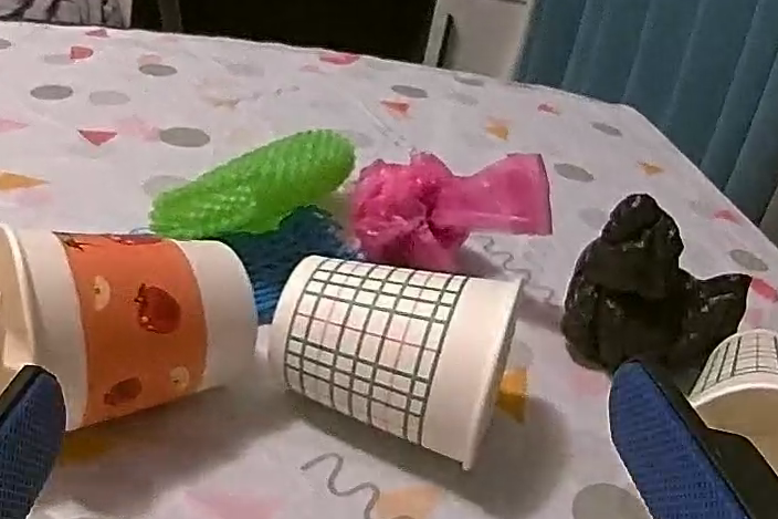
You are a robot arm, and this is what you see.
Quick check: width of the white checked paper cup at pixel (402, 351) in inches? Use a full sentence. The white checked paper cup at pixel (402, 351) has a width of 2.1 inches.
Compute the depth of the pink wad in camera coordinates. I need it in inches. Use a full sentence. In camera coordinates, the pink wad has a depth of 12.5 inches.
the white checked paper cup at pixel (402, 351) vs the green textured roll, which is further away
Use a full sentence. Of the white checked paper cup at pixel (402, 351) and the green textured roll, the one farther from the camera is the green textured roll.
